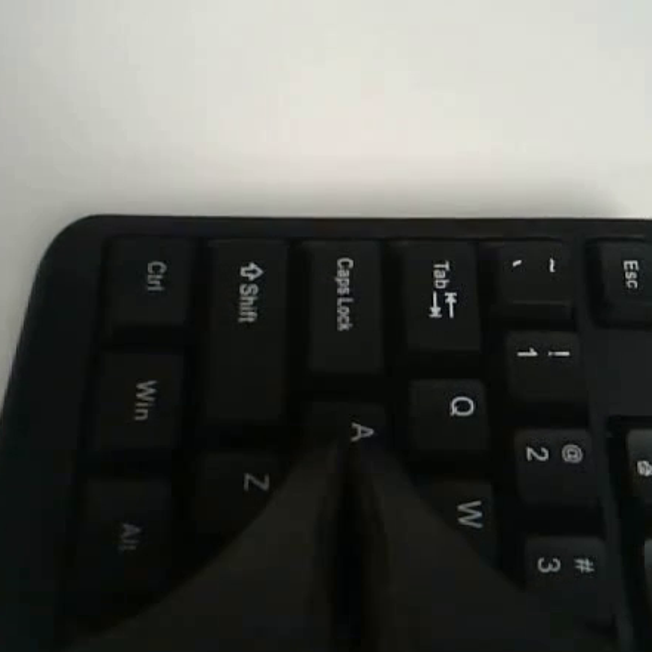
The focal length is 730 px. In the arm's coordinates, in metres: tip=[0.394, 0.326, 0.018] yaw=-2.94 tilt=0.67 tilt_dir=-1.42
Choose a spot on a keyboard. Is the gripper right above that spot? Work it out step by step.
Keyboard: pixel (538, 362)
Where the gripper would land: (337, 533)
Offset right in the picture ≈ 0.036 m
Offset up in the picture ≈ 0.030 m
Picture right, in the arm's axes = (cos(yaw), sin(yaw)) = (cos(-2.94), sin(-2.94)) = (-0.980, -0.200)
Picture up, in the arm's axes = (-sin(yaw), cos(yaw)) = (0.200, -0.980)
Move = offset right × picture right + offset up × picture up = 0.036 × (-0.980, -0.200) + 0.030 × (0.200, -0.980) = (-0.029, -0.037) m
New position = tip + move = (0.394, 0.326) + (-0.029, -0.037) = (0.365, 0.289) m
Length of the move = √((-0.029)² + (-0.037)²) = 0.047 m
Lined up (within 0.02 m)? 0.047 ≥ 0.02, so no
